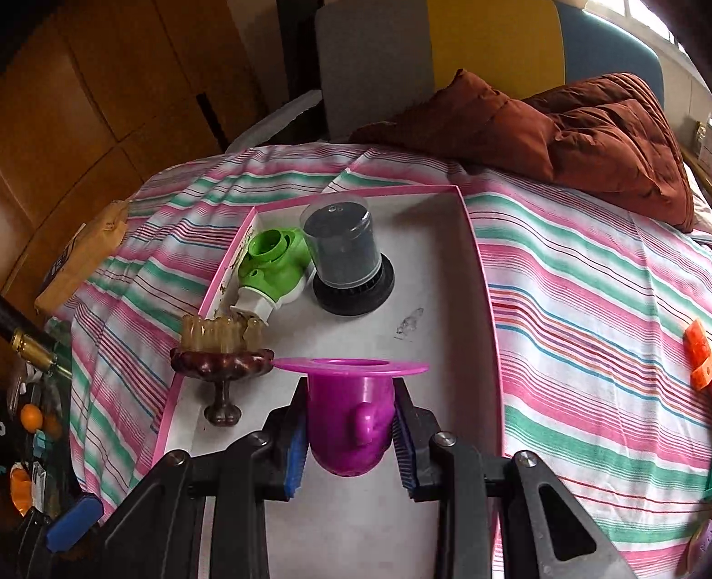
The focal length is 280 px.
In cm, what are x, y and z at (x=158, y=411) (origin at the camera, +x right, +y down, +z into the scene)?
(-16.2, 9.6, 17.1)

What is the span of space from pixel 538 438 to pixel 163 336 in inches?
12.19

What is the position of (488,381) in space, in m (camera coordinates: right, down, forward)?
(0.068, 0.046, 0.126)

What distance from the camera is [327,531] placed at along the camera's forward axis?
10.7 cm

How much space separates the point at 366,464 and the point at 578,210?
0.305 meters

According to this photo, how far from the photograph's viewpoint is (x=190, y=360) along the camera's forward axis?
12.2 cm

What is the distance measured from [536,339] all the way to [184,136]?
1.203 metres

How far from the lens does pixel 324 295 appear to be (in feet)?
0.621

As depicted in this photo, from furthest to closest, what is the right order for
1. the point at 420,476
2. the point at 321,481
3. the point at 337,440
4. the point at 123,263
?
the point at 123,263 → the point at 321,481 → the point at 337,440 → the point at 420,476

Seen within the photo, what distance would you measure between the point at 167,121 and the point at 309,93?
1.763 ft

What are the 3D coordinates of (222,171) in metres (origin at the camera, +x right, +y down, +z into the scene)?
(-0.224, -0.203, 0.408)

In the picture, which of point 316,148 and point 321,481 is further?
point 316,148

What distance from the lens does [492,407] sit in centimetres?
11.4

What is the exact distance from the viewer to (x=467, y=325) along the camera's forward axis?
163 mm

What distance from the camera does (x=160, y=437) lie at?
4.93 inches

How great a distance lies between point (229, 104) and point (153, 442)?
4.188 ft

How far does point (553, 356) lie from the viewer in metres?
0.144

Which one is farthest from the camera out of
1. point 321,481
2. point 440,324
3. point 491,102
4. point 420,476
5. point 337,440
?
point 491,102

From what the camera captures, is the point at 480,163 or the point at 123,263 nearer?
the point at 480,163

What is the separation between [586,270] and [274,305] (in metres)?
0.251

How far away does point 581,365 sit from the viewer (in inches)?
5.37

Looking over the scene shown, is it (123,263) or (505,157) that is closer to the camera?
(505,157)

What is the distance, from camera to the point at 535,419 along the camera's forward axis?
123 millimetres
